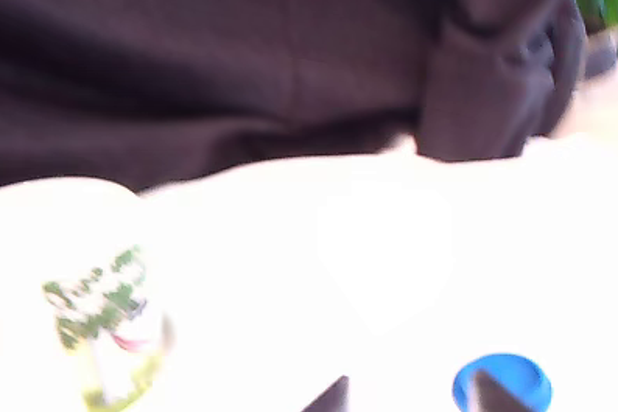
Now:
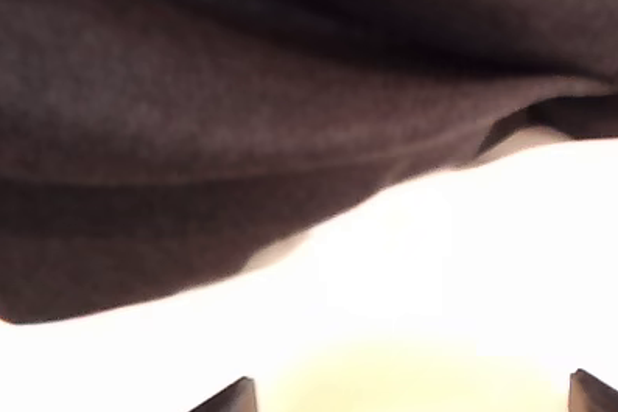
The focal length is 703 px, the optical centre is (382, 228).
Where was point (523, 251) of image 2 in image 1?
[238, 232]
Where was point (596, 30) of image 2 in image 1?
[259, 88]
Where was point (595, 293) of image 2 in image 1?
[279, 251]
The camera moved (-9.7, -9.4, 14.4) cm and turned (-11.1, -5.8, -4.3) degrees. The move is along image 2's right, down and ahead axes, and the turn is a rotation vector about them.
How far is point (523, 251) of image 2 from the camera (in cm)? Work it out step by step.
Same point in image 1: (238, 232)
Lens distortion: small
Corrected for the turn = (238, 232) rotated by (11.1, 5.8, 4.3) degrees = (314, 87)
Parallax in x = 314 - 523 = -209 px
Pixels from centre = 314 - 382 = -68 px
Depth = (focal length * move right - pixels from centre * move ahead) / parallax = (703 * (-9.7) - (-68) * 14.4) / (-209) = (-6819.1 - (-979.2)) / (-209) = -5839.9 / (-209) = 27.9 cm
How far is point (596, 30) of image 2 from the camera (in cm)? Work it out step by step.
Same point in image 1: (259, 88)
Lens distortion: small
Corrected for the turn = (259, 88) rotated by (11.1, 5.8, 4.3) degrees = (343, -65)
Parallax in x = 343 - 596 = -253 px
Pixels from centre = 343 - 382 = -39 px
Depth = (focal length * move right - pixels from centre * move ahead) / parallax = (703 * (-9.7) - (-39) * 14.4) / (-253) = (-6819.1 - (-561.6)) / (-253) = -6257.5 / (-253) = 24.7 cm
